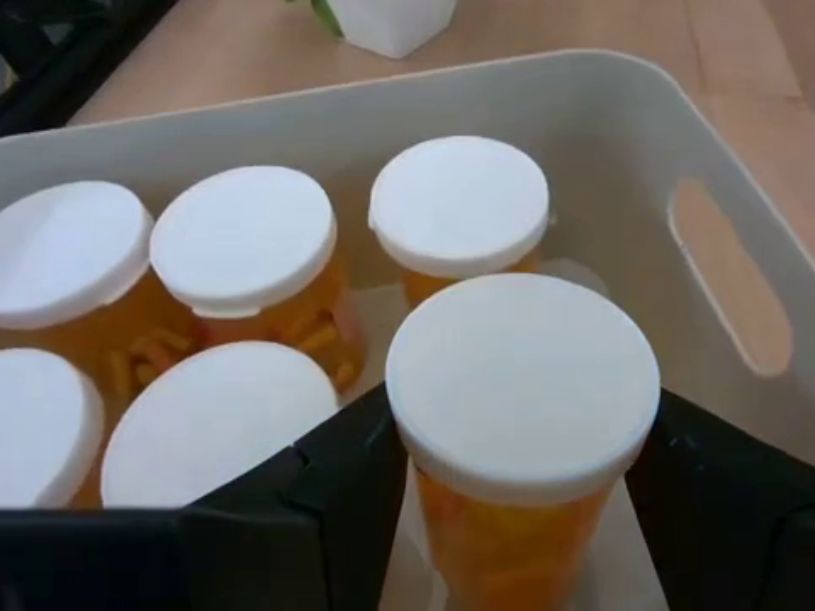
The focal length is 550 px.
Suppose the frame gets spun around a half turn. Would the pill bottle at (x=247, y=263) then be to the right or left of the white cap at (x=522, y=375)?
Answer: Right.
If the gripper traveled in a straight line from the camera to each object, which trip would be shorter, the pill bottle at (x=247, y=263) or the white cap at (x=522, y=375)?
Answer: The white cap.
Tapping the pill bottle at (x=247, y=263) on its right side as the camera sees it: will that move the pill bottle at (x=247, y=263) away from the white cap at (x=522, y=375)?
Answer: Yes.
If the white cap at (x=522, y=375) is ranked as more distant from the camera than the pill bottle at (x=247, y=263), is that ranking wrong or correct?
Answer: Wrong.
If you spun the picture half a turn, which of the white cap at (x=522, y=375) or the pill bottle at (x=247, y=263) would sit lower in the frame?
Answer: The pill bottle.
